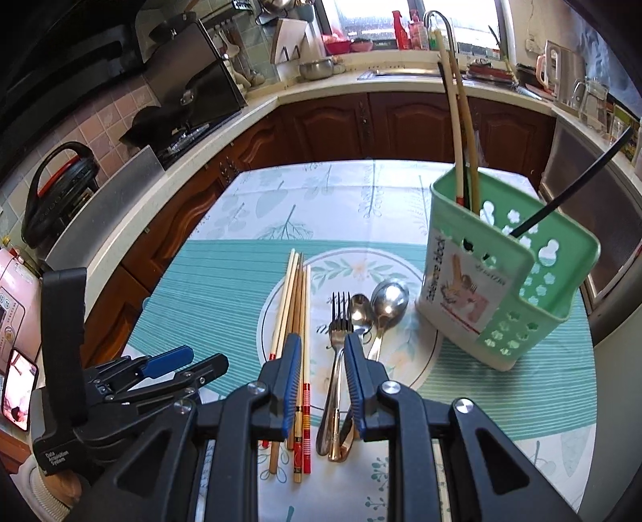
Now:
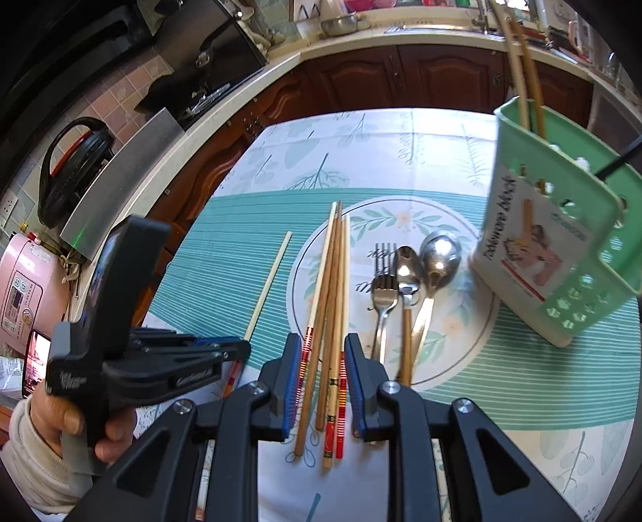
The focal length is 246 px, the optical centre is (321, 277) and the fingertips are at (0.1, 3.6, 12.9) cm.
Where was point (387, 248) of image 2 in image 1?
[342, 296]
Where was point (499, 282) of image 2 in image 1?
[441, 320]
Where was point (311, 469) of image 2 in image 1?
[283, 484]
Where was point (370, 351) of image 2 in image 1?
[329, 383]
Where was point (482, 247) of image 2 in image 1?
[424, 292]
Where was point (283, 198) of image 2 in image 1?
[253, 247]
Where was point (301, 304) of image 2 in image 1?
[269, 343]
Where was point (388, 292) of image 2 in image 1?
[343, 333]
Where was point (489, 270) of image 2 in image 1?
[432, 311]
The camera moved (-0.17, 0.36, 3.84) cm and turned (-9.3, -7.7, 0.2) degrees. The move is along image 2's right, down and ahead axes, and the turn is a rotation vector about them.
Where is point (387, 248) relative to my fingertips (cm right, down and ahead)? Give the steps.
In image 1: (342, 296)
Lens distortion: too large to triangulate
Depth ≈ 23.1 cm
Right of the camera = (x − centre x) × depth / focal length = (387 − 321) × 23.1 / 246 = 6.2 cm
Down from the camera = (y − centre y) × depth / focal length = (248 − 277) × 23.1 / 246 = -2.7 cm
Offset = (right, down, depth) − fingertips = (6.2, -2.7, 23.1) − (0.1, 3.6, 12.9) = (6.1, -6.3, 10.2) cm
If I closed now, would that point be between the fingertips? no
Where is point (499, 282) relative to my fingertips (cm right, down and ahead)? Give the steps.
In image 1: (441, 320)
Lens distortion: too large to triangulate
Depth ≈ 16.1 cm
Right of the camera ≈ 14.4 cm
Down from the camera ≈ 0.4 cm
Offset = (right, down, depth) − fingertips = (14.4, 0.4, 16.1) − (0.1, 3.6, 12.9) = (14.3, -3.2, 3.2) cm
If I closed now, would that point be between the fingertips? no
